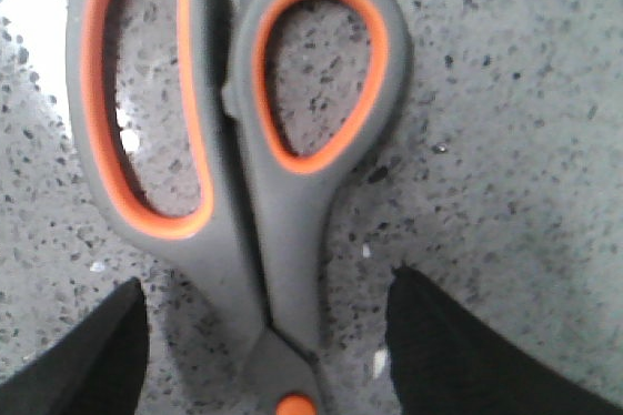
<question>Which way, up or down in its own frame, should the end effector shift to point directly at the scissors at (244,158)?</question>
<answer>Shift up.</answer>
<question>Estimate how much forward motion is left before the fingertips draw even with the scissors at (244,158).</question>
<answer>Looks like 0.9 inches.</answer>
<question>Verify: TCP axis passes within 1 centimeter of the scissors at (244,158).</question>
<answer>No</answer>
